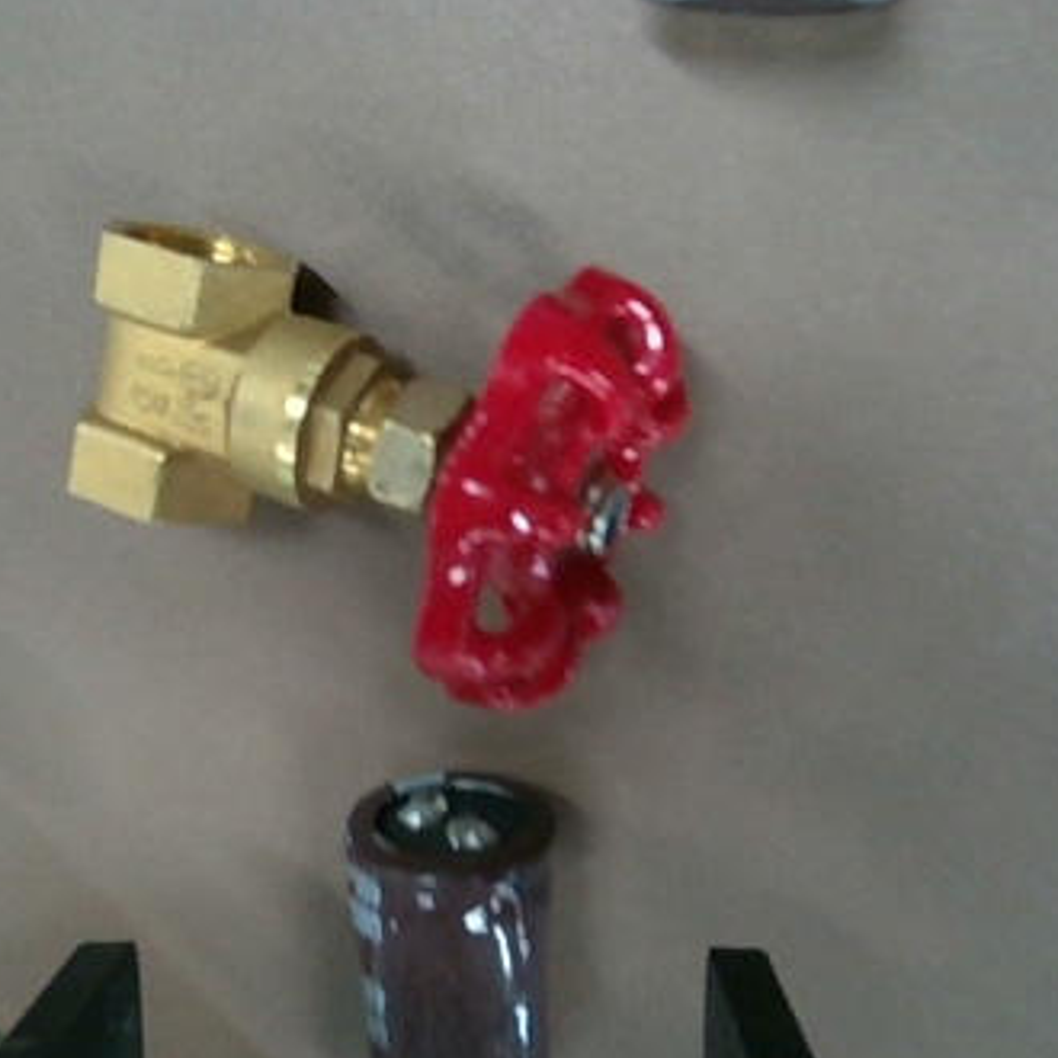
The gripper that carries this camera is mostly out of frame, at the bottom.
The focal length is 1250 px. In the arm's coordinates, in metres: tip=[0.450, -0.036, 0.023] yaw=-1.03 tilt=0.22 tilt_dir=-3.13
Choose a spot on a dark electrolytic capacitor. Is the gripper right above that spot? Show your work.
Dark electrolytic capacitor: pixel (460, 1005)
Going straight down, the gripper lands at: (423, 1024)
Offset right in the image ≈ 0.004 m
Offset up in the image ≈ 0.003 m
Image right, in the arm's axes = (cos(yaw), sin(yaw)) = (cos(-1.03), sin(-1.03)) = (0.515, -0.857)
Image up, in the arm's axes = (-sin(yaw), cos(yaw)) = (0.857, 0.515)
Move = offset right × image right + offset up × image up = 0.004 × (0.515, -0.857) + 0.003 × (0.857, 0.515) = (0.005, -0.002) m
Target = tip + move = (0.450, -0.036) + (0.005, -0.002) = (0.455, -0.038) m
Length of the move = √(0.005² + (-0.002)²) = 0.005 m
Lined up (within 0.02 m)? 0.005 < 0.02, so yes
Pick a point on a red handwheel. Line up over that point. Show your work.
Red handwheel: pixel (533, 495)
Going straight down, the gripper lands at: (423, 1024)
Offset right in the image ≈ 0.017 m
Offset up in the image ≈ 0.077 m
Image right, in the arm's axes = (cos(yaw), sin(yaw)) = (cos(-1.03), sin(-1.03)) = (0.515, -0.857)
Image up, in the arm's axes = (-sin(yaw), cos(yaw)) = (0.857, 0.515)
Move = offset right × image right + offset up × image up = 0.017 × (0.515, -0.857) + 0.077 × (0.857, 0.515) = (0.075, 0.025) m
Target = tip + move = (0.450, -0.036) + (0.075, 0.025) = (0.525, -0.011) m
Length of the move = √(0.075² + 0.025²) = 0.079 m
Lined up before moving (within 0.02 m)? 0.079 ≥ 0.02, so no
